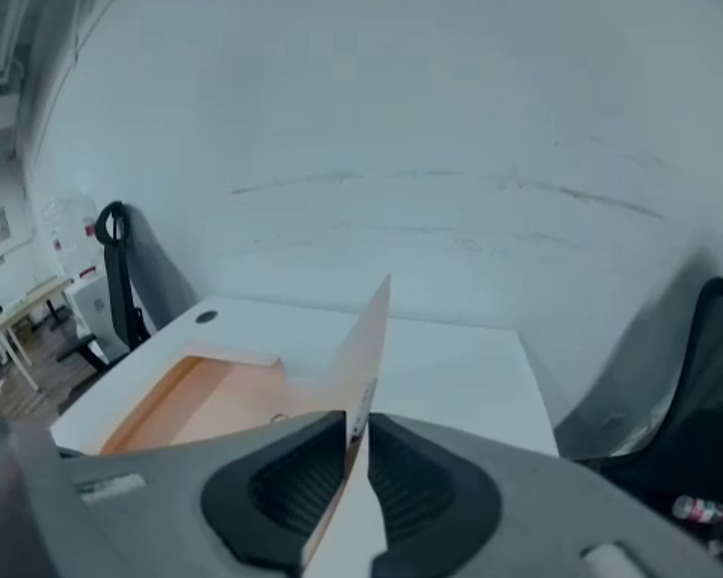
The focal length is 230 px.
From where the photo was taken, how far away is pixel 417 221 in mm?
431

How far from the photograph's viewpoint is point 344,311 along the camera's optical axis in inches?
22.53

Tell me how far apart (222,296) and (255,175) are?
1.323 ft

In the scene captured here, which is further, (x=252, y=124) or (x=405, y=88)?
(x=252, y=124)

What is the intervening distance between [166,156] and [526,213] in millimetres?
942

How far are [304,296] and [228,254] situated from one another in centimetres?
26.7

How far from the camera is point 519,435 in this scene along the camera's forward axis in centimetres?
25.0

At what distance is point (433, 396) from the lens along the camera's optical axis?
1.094 feet

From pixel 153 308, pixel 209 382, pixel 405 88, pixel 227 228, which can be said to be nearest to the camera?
pixel 405 88

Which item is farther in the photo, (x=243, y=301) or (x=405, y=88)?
(x=243, y=301)

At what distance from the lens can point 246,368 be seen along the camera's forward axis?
1.285ft

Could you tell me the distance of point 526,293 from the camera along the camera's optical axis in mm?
427

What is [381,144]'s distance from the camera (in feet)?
1.257

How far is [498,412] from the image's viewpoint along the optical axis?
289mm

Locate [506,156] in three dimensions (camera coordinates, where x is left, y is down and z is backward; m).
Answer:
(-0.255, -0.235, -0.331)

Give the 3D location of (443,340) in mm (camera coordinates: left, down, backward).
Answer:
(-168, 105, -446)

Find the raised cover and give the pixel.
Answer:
(369, 343)

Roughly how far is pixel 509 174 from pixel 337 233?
1.177 feet
